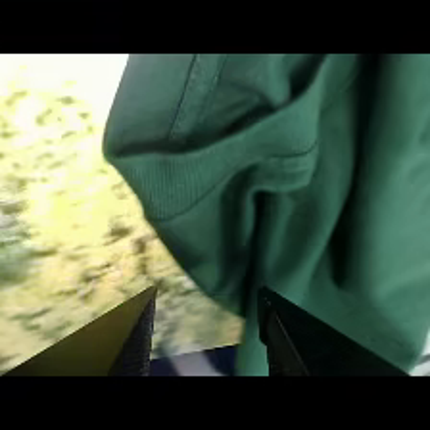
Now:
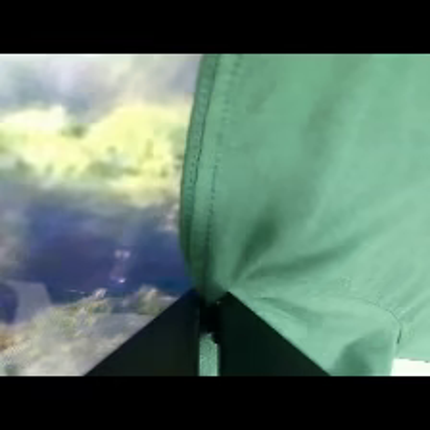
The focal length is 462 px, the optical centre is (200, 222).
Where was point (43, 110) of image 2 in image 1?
out of view
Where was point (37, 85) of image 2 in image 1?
out of view
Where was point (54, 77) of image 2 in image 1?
out of view
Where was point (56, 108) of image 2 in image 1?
out of view
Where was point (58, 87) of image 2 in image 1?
out of view
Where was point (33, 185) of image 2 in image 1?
out of view
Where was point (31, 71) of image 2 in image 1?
out of view
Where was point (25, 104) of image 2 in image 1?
out of view
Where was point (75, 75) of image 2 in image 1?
out of view
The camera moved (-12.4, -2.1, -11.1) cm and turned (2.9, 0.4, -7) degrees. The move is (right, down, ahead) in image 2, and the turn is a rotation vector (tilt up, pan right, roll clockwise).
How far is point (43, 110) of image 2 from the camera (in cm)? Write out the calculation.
In image 1: out of view, so can't triangulate
Depth by eye ≈ 11.7 cm
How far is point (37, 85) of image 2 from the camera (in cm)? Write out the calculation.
In image 1: out of view, so can't triangulate
Depth by eye ≈ 11.3 cm
